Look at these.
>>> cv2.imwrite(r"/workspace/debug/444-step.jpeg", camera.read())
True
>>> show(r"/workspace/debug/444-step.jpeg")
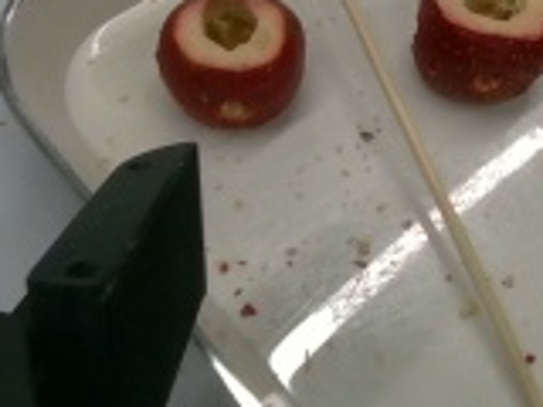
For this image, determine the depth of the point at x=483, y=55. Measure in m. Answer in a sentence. From the viewpoint of this photo, the point at x=483, y=55 is 0.139 meters away.
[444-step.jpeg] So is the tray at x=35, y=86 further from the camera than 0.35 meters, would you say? no
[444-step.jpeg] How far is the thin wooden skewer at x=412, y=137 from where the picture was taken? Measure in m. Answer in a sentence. The thin wooden skewer at x=412, y=137 is at a depth of 0.150 meters.
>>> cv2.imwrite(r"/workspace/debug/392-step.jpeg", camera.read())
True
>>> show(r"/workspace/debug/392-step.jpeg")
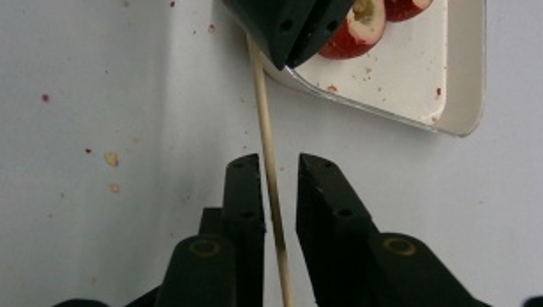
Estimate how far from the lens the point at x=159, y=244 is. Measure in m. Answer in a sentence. From where the picture was taken, the point at x=159, y=244 is about 0.112 meters away.
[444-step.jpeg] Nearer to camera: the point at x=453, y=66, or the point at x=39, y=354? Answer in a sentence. The point at x=453, y=66 and the point at x=39, y=354 differ in depth, and the closer of them is the point at x=39, y=354.
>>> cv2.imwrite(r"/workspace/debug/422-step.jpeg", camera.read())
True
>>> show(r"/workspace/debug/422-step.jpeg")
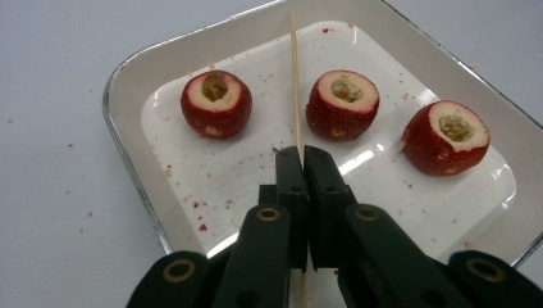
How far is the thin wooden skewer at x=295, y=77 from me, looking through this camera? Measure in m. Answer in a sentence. Measured from the camera, the thin wooden skewer at x=295, y=77 is 0.136 meters away.
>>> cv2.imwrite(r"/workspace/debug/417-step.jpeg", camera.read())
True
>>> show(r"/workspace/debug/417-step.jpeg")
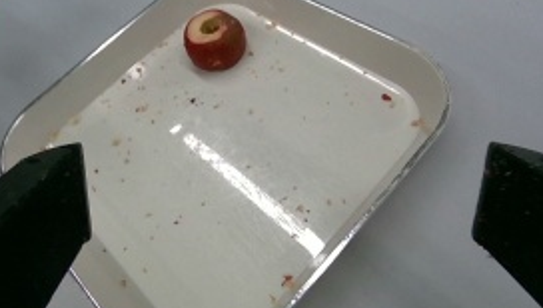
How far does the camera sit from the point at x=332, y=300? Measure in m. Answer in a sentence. The point at x=332, y=300 is at a depth of 0.150 meters.
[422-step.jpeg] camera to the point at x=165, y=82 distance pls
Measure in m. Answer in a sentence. The point at x=165, y=82 lies at roughly 0.135 meters from the camera.
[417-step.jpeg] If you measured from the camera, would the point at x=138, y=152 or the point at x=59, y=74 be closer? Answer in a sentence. From the camera's viewpoint, the closer of the point at x=138, y=152 and the point at x=59, y=74 is the point at x=138, y=152.
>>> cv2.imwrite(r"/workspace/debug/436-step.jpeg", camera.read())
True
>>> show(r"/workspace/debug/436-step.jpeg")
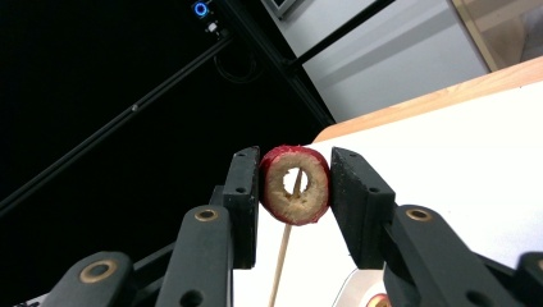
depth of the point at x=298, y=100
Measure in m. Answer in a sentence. The point at x=298, y=100 appears at a camera distance of 1.434 meters.
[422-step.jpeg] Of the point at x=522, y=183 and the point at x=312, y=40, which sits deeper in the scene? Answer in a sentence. Between the point at x=522, y=183 and the point at x=312, y=40, the object deeper in the scene is the point at x=312, y=40.
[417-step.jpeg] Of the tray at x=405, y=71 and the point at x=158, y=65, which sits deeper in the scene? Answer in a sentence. Measured from the camera, the farther of the tray at x=405, y=71 and the point at x=158, y=65 is the point at x=158, y=65.
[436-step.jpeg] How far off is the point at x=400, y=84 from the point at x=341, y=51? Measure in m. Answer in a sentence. The Euclidean distance from the point at x=341, y=51 to the point at x=400, y=84 measures 0.365 meters.
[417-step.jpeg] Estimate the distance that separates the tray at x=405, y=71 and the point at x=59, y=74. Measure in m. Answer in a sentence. The point at x=59, y=74 lies at a distance from the tray at x=405, y=71 of about 0.180 meters.
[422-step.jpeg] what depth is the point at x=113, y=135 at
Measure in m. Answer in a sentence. The range from the camera to the point at x=113, y=135 is 0.102 meters.
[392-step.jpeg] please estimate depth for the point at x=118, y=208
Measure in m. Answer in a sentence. The depth of the point at x=118, y=208 is 0.105 meters.
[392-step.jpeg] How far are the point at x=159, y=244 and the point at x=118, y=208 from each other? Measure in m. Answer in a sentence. The vector from the point at x=159, y=244 to the point at x=118, y=208 has a length of 0.016 meters.
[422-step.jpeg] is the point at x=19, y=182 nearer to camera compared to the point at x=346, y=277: no
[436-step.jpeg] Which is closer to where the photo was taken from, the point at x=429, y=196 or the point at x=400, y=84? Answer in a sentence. In the comparison between the point at x=429, y=196 and the point at x=400, y=84, the closer to the camera is the point at x=429, y=196.
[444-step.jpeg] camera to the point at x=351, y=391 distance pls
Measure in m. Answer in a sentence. The z-distance from the camera to the point at x=351, y=391 is 0.129 meters.
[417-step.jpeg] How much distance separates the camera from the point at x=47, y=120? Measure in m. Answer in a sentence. The image puts the point at x=47, y=120 at a depth of 0.200 meters.
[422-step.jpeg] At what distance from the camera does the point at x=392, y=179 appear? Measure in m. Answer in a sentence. From the lens, the point at x=392, y=179 is about 0.118 meters away.
